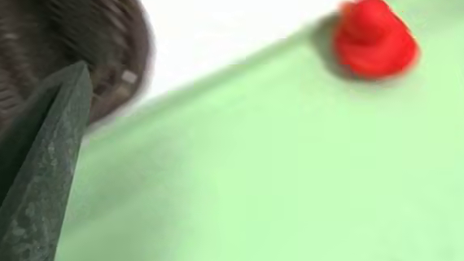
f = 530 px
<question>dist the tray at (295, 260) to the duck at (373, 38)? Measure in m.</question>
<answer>0.131 meters</answer>
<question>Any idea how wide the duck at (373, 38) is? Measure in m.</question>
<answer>0.045 meters</answer>
